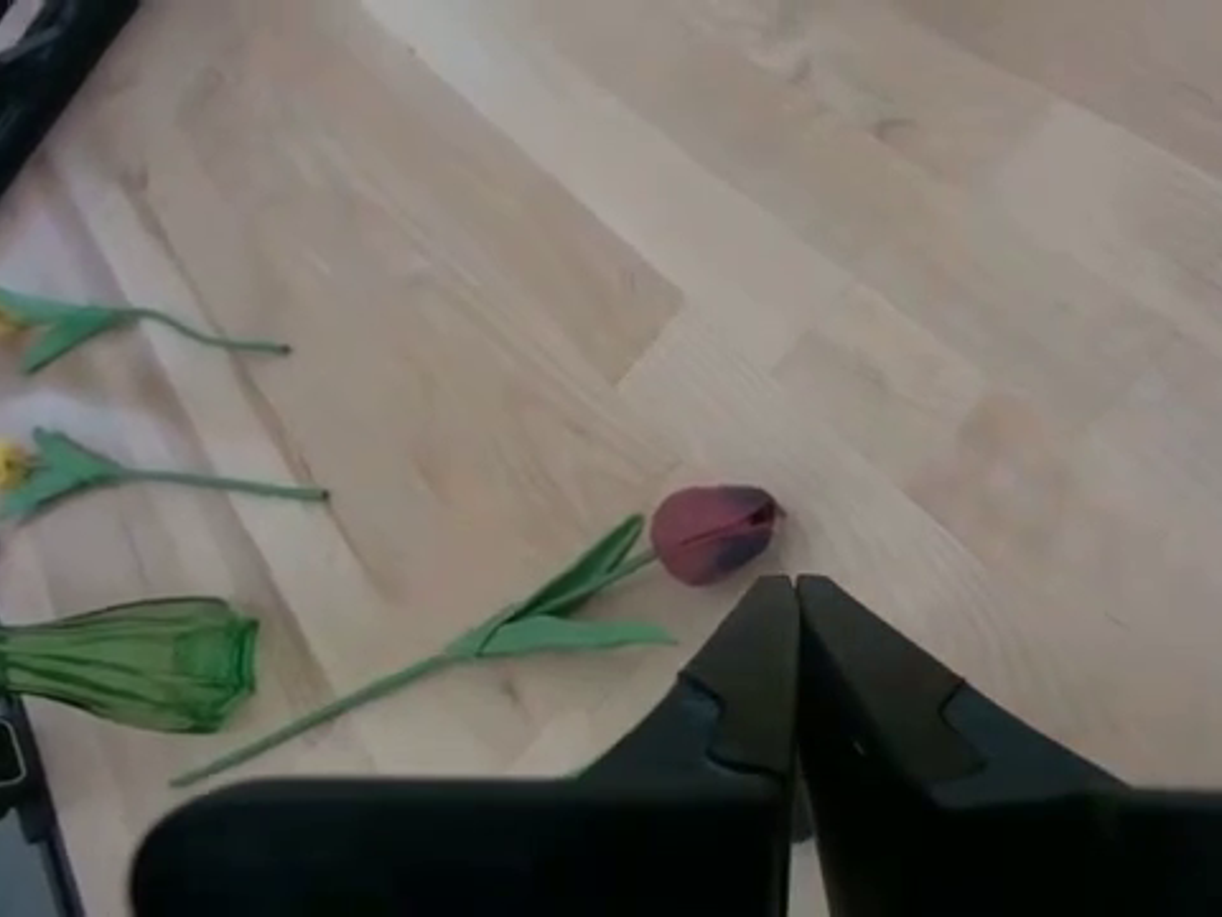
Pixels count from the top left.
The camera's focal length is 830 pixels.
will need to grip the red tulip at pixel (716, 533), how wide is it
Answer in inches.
2 in
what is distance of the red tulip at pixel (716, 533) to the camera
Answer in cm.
27 cm
